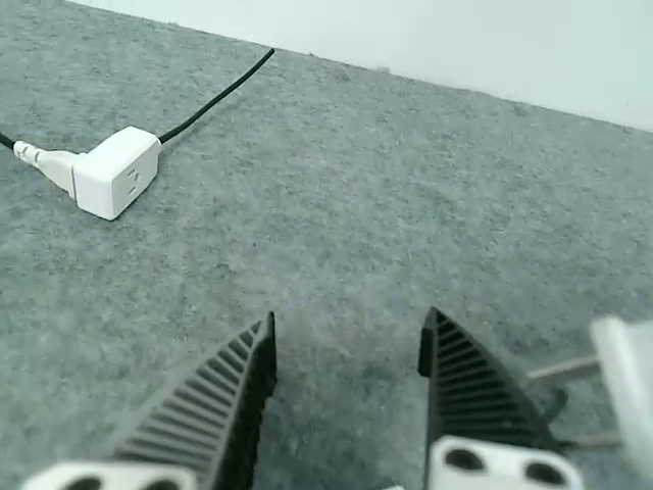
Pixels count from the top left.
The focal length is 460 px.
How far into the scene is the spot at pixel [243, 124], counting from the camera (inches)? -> About 10.3 in
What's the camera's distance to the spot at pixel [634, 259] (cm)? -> About 28.3 cm
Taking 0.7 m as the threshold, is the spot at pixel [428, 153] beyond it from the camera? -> No
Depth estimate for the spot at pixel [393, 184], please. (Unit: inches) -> About 9.7 in
